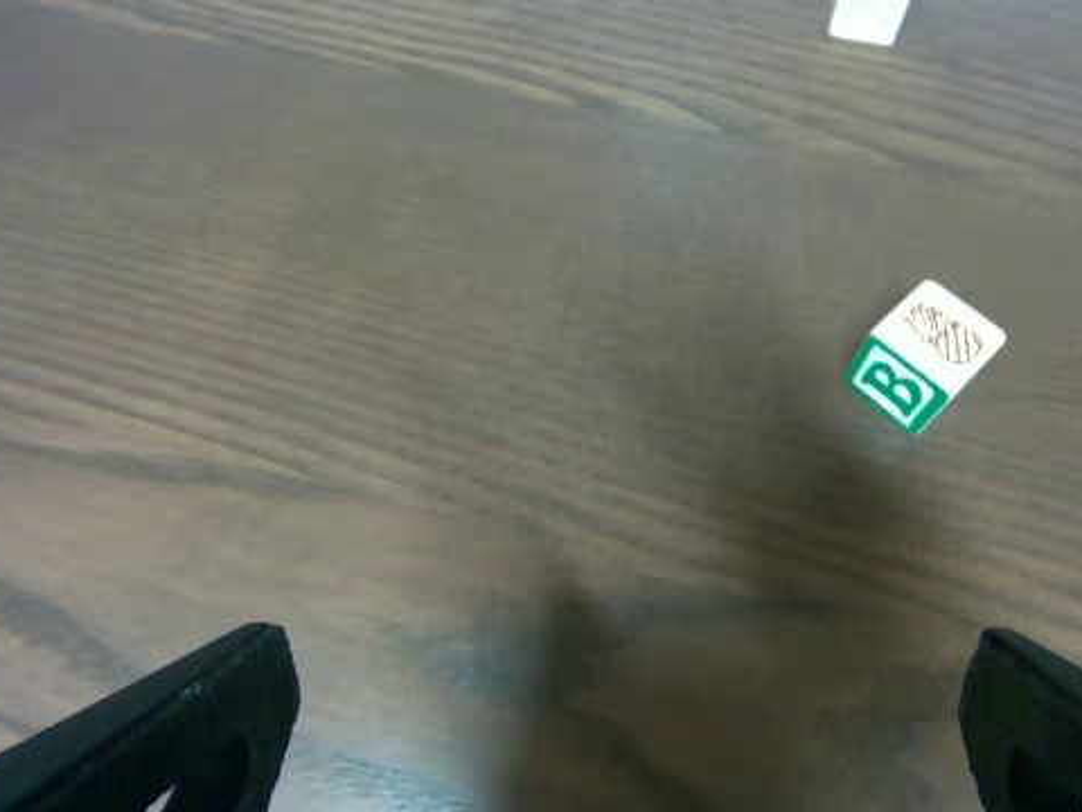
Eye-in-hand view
The camera depth at the cube at x=929, y=346 is 217 mm.
The real width of the cube at x=929, y=346 is roughly 41 mm.
